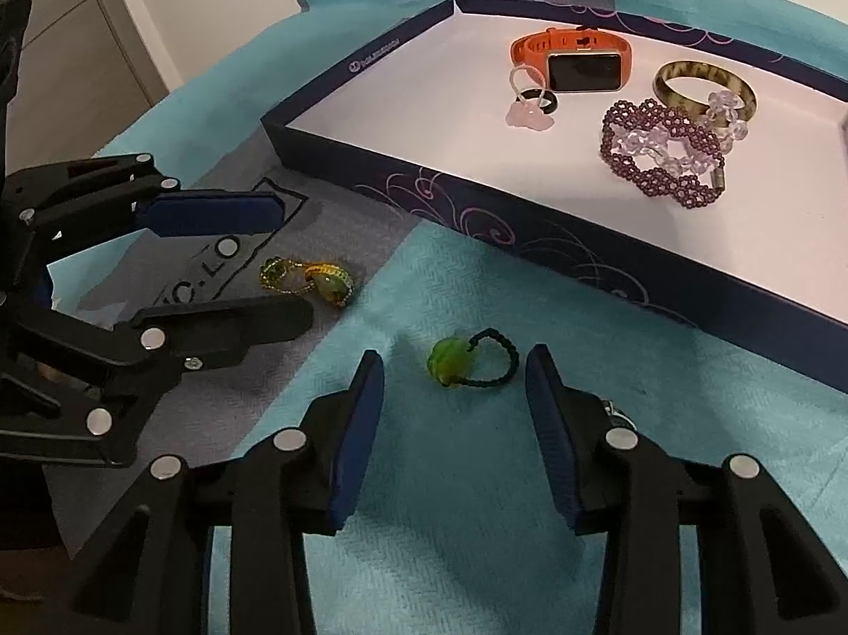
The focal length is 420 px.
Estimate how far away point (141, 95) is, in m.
1.022
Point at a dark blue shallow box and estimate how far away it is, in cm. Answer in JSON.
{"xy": [732, 309], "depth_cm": 10.4}
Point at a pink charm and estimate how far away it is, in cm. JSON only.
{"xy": [525, 113], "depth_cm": 20.5}
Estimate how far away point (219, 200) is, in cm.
14.2
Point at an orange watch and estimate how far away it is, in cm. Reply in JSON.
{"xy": [574, 59], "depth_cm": 20.2}
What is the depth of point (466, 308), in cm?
14.6
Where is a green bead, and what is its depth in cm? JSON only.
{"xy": [451, 356], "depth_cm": 12.5}
